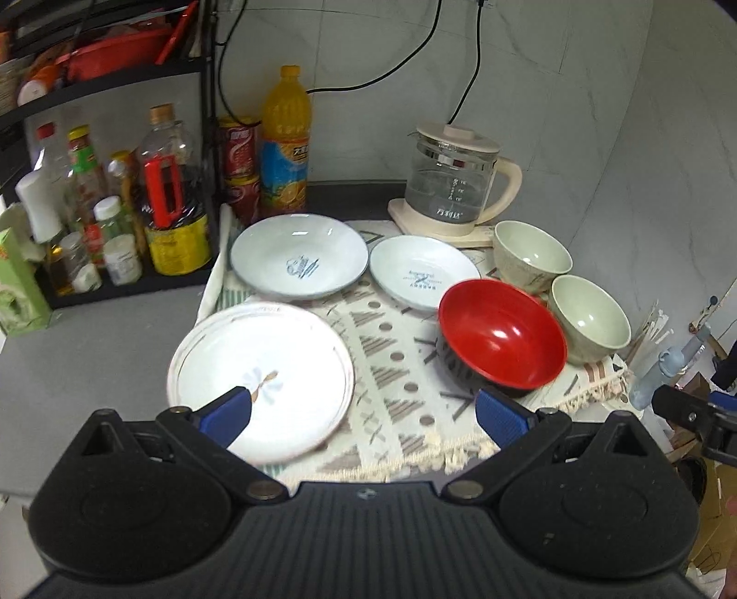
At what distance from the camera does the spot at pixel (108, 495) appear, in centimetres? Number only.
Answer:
4.5
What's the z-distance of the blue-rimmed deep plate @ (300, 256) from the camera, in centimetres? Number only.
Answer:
52.2
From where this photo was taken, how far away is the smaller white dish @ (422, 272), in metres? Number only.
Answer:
0.530
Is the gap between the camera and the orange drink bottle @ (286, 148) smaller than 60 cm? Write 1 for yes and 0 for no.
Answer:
1
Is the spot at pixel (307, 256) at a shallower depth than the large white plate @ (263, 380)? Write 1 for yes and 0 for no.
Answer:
0
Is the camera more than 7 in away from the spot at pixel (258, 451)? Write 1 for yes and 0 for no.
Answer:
1
